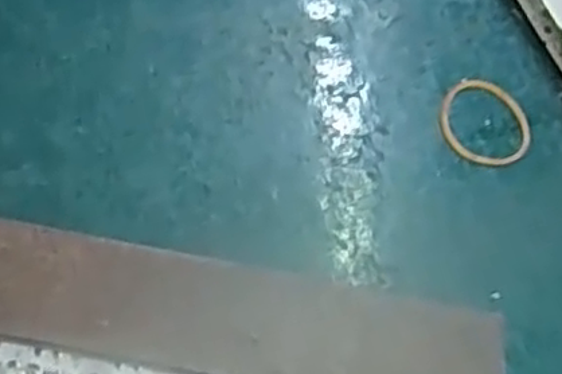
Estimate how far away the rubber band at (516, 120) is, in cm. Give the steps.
Edge pixels: (438, 124), (530, 125)
True size ~ 3.2 cm
Apparent size = sqrt((530 - 438)**2 + (125 - 124)**2) = 92 px
Focal length ~ 830 px
Distance = focal length * true size / apparent size = 830 * 3.2 / 92 = 28.9 cm
